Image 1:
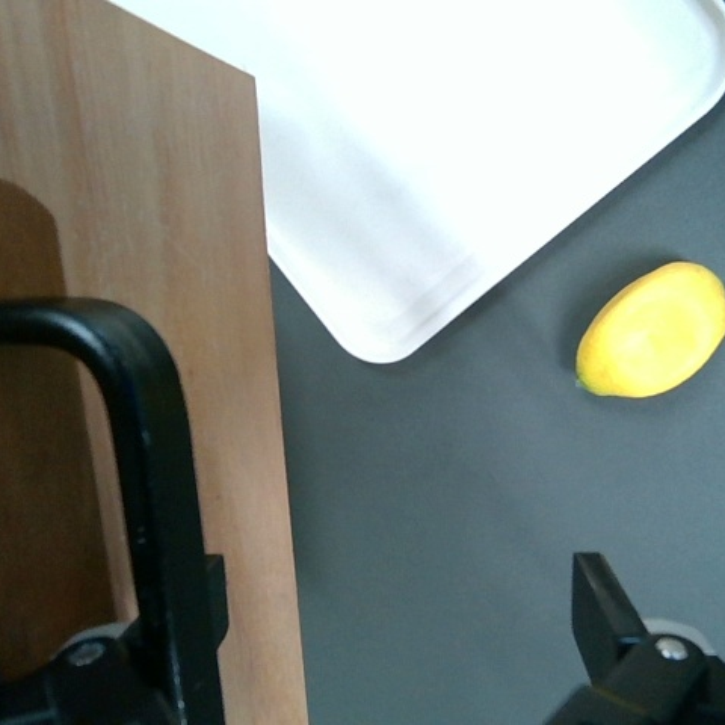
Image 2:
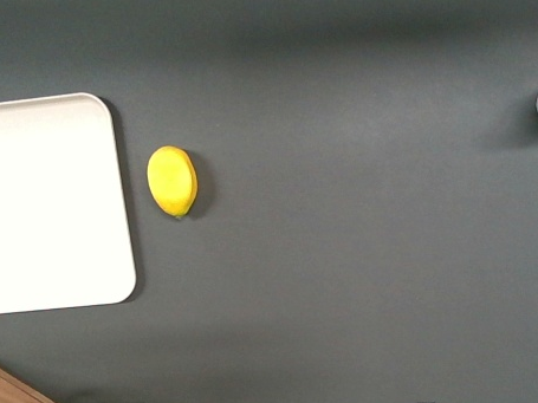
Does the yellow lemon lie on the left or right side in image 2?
left
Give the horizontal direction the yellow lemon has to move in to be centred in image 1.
left
